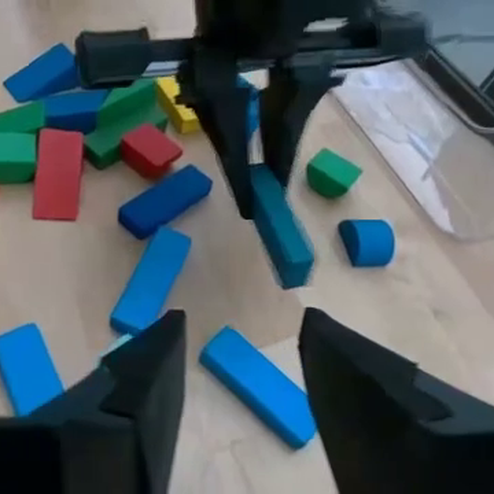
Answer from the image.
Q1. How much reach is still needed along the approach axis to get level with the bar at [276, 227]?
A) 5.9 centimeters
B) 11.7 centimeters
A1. B

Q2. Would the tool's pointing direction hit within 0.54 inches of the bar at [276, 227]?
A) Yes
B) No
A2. B

